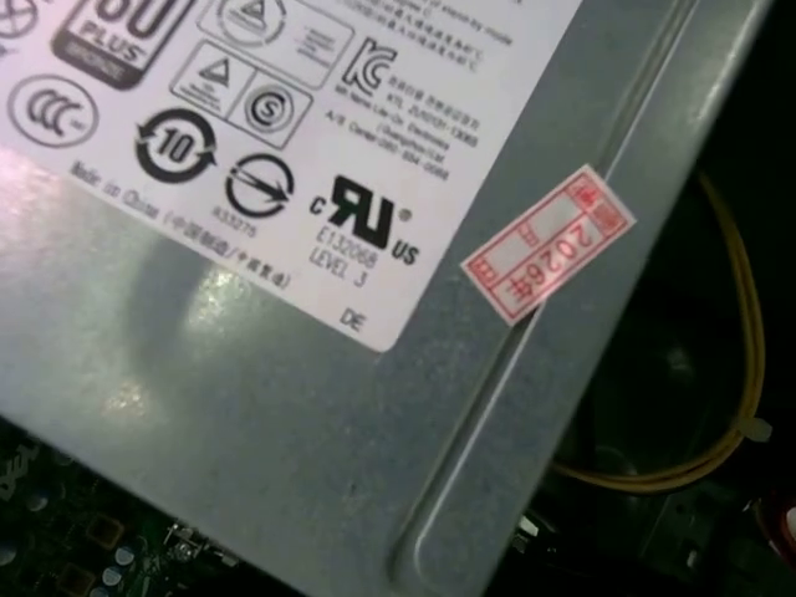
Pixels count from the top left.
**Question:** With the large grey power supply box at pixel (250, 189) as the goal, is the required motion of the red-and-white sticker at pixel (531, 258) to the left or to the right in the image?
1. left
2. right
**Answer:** 1.

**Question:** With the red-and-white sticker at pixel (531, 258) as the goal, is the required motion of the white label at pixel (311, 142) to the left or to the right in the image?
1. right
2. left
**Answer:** 1.

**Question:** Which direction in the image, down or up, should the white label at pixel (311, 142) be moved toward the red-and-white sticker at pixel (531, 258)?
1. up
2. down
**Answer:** 2.

